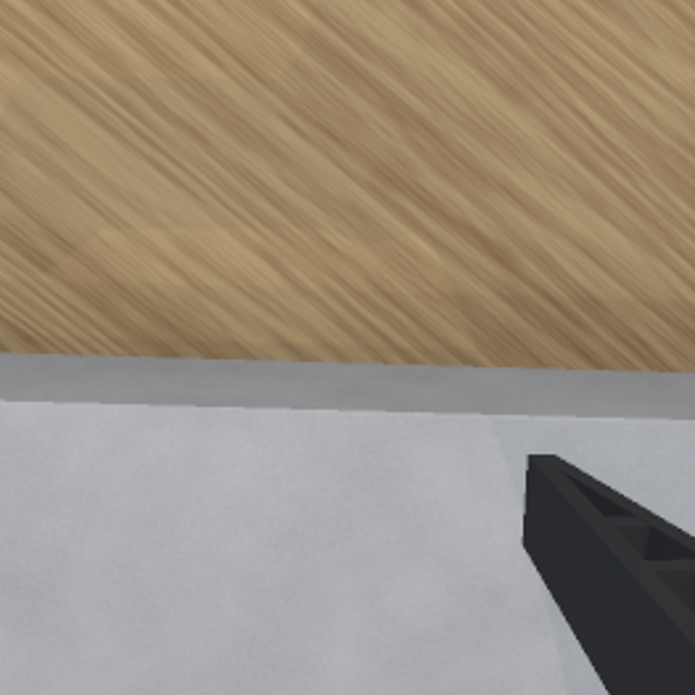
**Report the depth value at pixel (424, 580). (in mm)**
about 272 millimetres

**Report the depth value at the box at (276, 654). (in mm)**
about 273 millimetres

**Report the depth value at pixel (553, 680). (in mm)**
about 283 millimetres

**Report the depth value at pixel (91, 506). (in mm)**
about 258 millimetres

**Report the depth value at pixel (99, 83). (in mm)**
about 269 millimetres

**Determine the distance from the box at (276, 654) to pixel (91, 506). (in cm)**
about 5.5 centimetres

